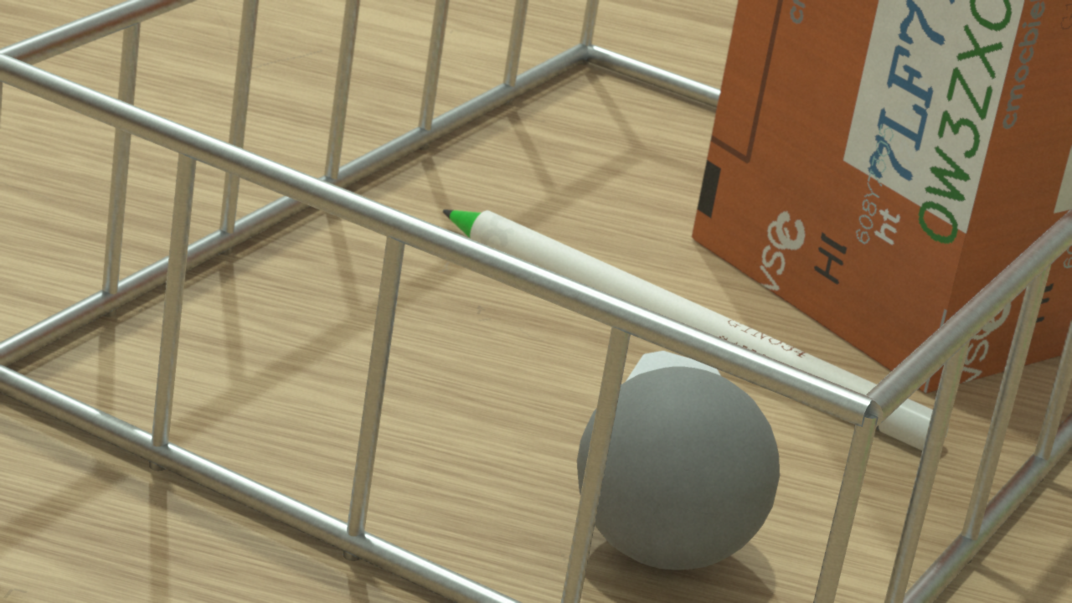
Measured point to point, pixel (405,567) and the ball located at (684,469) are 0.060 meters apart.
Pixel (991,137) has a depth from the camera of 0.611 meters.
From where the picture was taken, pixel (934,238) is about 0.630 meters away.
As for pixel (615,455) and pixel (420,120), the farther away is pixel (420,120).
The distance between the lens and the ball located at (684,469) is 0.528 meters.
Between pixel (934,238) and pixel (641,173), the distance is 0.127 meters.
